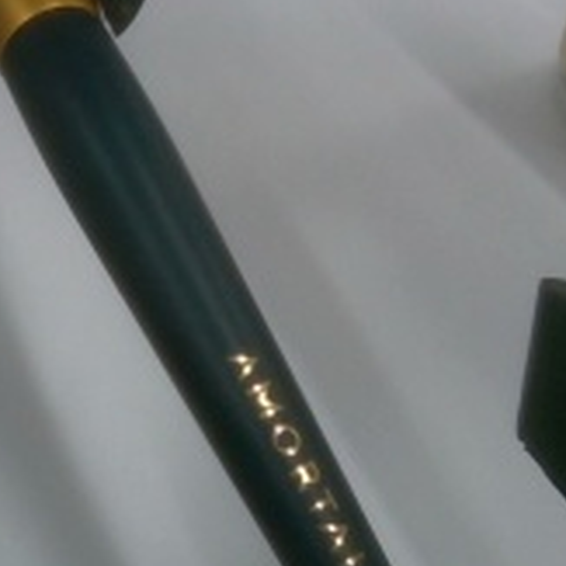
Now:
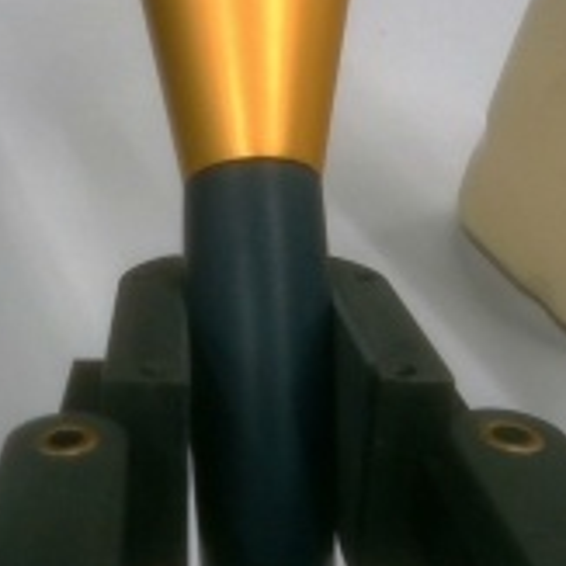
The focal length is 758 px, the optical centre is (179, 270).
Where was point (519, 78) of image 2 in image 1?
out of view
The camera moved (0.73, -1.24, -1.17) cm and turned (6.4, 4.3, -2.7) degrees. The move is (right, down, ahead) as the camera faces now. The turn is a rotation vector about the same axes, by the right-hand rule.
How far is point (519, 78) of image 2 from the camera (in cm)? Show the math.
Match in image 1: out of view, so can't triangulate
Depth ≈ 22.1 cm
